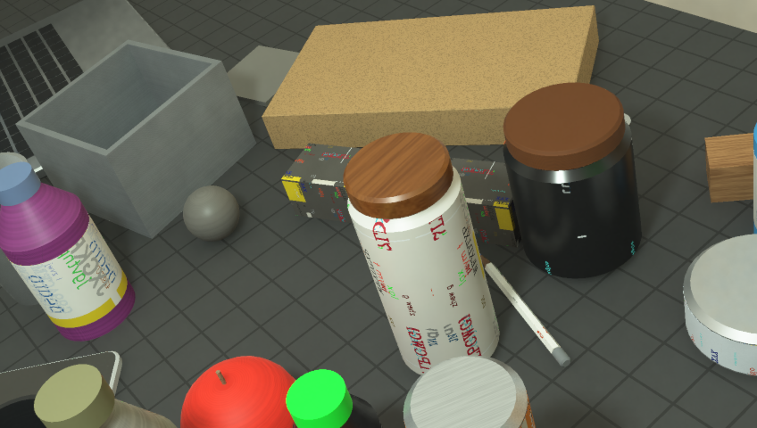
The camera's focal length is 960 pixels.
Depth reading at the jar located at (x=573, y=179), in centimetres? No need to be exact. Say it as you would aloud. fifty-six centimetres
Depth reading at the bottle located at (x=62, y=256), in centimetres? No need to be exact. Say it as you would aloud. sixty-four centimetres
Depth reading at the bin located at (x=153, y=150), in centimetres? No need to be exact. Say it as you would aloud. seventy-four centimetres
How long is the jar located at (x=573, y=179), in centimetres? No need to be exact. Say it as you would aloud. twelve centimetres
